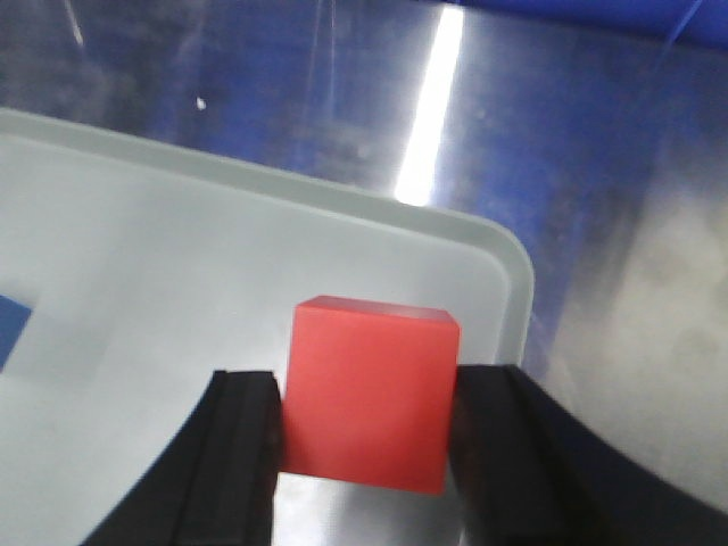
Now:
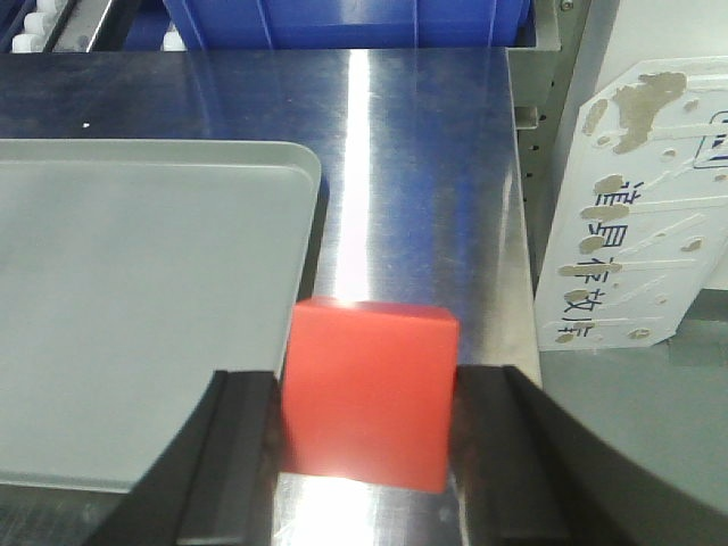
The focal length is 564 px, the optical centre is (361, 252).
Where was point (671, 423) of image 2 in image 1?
out of view
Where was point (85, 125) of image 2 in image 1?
[200, 104]
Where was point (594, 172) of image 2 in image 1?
out of view
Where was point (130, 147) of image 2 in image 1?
[265, 176]
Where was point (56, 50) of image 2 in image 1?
out of view
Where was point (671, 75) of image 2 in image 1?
out of view
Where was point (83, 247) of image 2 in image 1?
[202, 328]
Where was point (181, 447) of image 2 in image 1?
on the gripper
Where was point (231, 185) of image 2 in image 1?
[397, 263]
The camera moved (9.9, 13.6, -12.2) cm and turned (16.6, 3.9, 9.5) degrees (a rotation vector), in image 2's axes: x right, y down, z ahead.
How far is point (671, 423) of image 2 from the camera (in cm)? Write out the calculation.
In image 1: out of view, so can't triangulate
Depth ≈ 102.5 cm
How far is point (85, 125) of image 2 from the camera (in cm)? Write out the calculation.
In image 1: (200, 104)
Lens distortion: small
Without the rotation = (200, 104) rotated by (-16.6, -3.9, -9.5) degrees = (154, 300)
Parallax in y = 300 - 125 = 175 px
Pixels from centre = 300 - 252 = 48 px
Depth = (focal length * move down - pixels from centre * move ahead) / parallax = (564 * 13.6 - 48 * (-12.2)) / 175 = (7670.4 - (-585.6)) / 175 = 8256 / 175 = 47.2 cm
